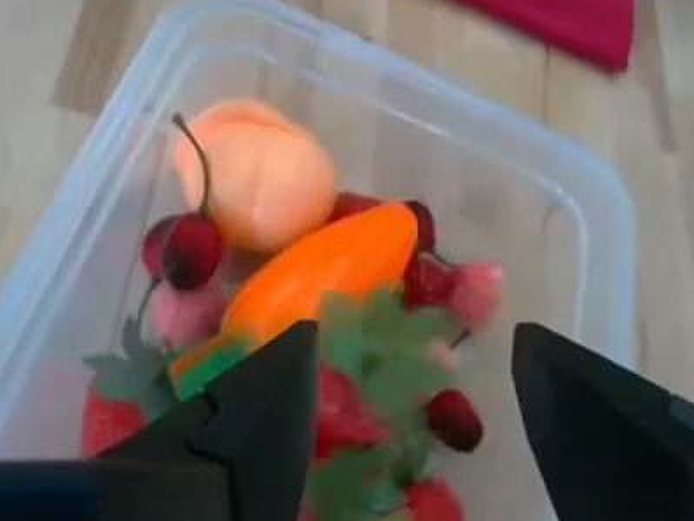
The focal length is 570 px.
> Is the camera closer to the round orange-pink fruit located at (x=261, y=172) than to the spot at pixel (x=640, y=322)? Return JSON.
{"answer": true}
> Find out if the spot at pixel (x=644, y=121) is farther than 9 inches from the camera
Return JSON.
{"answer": true}
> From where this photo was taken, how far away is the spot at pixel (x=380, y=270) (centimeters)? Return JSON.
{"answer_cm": 18.9}
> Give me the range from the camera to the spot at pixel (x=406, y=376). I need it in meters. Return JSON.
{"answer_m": 0.182}
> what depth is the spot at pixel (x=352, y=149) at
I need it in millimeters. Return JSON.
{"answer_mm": 270}
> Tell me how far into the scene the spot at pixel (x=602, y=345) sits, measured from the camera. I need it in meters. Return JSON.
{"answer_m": 0.273}
